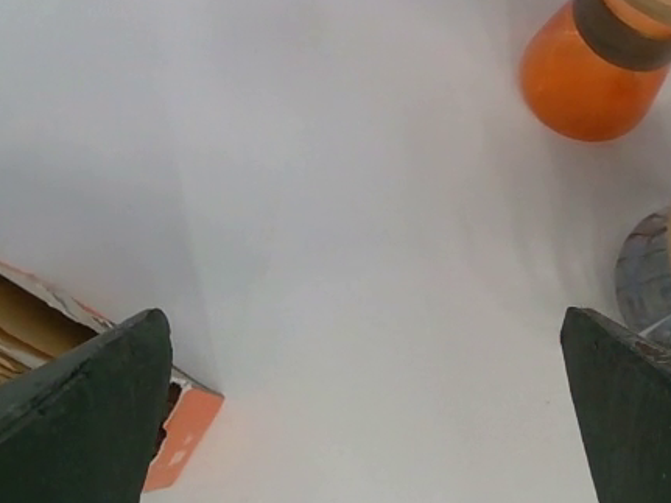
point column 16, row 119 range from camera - 42.0cm
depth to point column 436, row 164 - 42.2cm
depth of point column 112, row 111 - 42.4cm
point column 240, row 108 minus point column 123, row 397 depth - 30.6cm
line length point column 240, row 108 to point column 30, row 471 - 35.9cm
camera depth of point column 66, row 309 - 27.7cm
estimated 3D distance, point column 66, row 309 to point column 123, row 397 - 16.9cm
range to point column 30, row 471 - 9.1cm
